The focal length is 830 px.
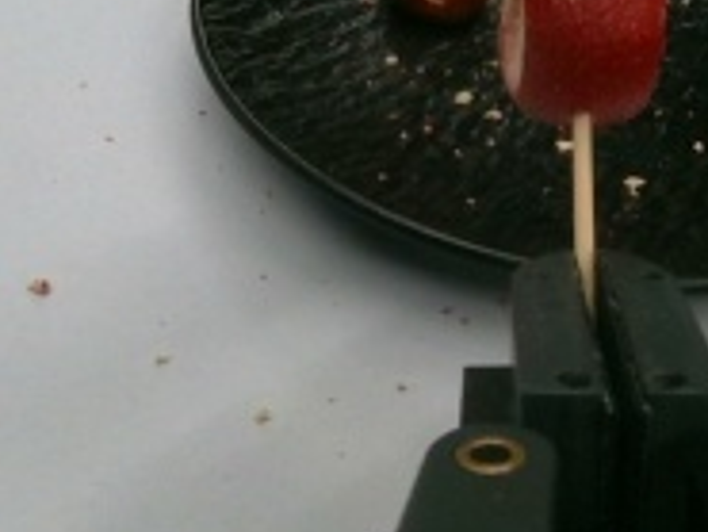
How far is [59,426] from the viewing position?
162 mm

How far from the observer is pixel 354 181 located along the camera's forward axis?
0.569ft

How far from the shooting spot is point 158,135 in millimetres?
217

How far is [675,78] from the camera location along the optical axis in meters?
0.225

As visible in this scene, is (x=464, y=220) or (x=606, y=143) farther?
(x=606, y=143)

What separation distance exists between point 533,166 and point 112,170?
0.099m

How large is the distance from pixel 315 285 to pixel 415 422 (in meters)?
0.041

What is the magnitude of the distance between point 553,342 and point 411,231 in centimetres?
8.4

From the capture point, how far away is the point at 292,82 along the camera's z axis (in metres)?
0.203

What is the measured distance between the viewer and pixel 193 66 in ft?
0.777

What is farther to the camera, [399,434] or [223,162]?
[223,162]

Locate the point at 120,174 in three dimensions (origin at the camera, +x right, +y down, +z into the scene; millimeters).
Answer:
(-53, -21, 208)

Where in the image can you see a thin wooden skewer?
(579, 200)

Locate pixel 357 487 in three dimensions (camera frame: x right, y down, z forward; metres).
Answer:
(0.001, 0.040, 0.152)

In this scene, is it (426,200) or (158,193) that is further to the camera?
(158,193)

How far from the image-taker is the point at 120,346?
17.4 cm

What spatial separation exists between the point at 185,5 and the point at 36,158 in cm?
7.3

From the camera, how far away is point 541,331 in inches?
3.26
